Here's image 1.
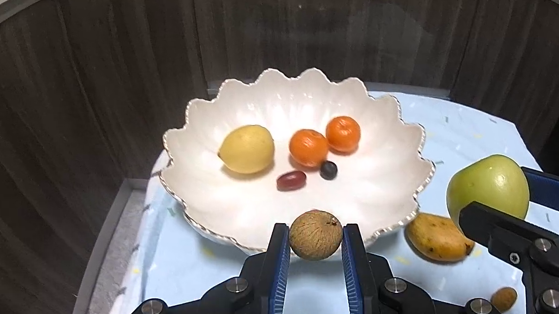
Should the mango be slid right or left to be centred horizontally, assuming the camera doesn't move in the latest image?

left

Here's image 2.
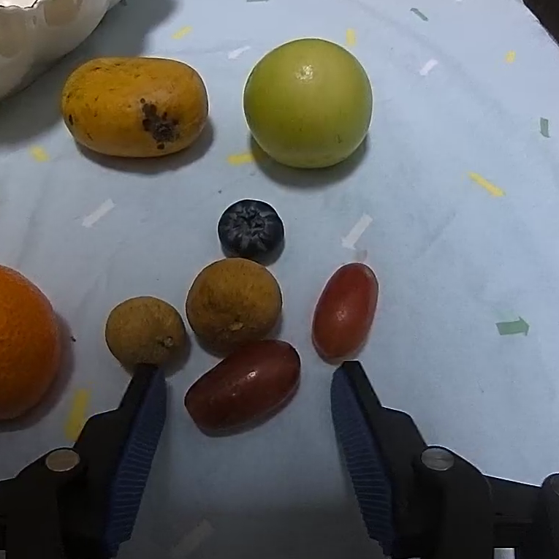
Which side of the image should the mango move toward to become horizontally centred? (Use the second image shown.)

right

